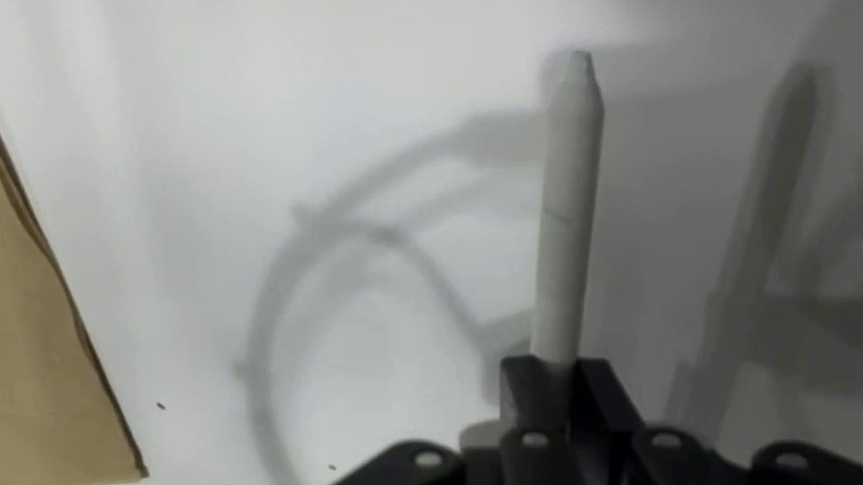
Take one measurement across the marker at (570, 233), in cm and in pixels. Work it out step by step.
True size: about 1.0 cm
Edges: (540, 231), (590, 235)
Size in pixels = sqrt((590 - 540)^2 + (235 - 231)^2) = 50 px
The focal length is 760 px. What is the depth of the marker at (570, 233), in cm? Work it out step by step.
Depth = focal length * true size / size in pixels = 760 * 1.0 / 50 = 15.2 cm
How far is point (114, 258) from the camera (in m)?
0.262
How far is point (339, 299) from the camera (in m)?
0.254
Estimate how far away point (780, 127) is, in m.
0.208
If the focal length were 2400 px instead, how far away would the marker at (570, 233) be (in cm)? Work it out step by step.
Depth = focal length * true size / size in pixels = 2400 * 1.0 / 50 = 48.0 cm
